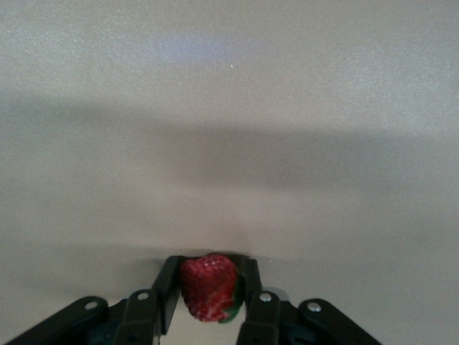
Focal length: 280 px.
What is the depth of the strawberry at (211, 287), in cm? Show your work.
Real size ≈ 3.2 cm
Opposite edges: (205, 256), (219, 322)
Size in the image = √((219 - 205)² + (322 - 256)²) = 67 px
Depth = focal length × real size / size in the image = 280 × 3.2 / 67 = 13.4 cm
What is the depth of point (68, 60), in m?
0.124
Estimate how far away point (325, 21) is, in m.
0.124
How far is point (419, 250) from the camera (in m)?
0.156
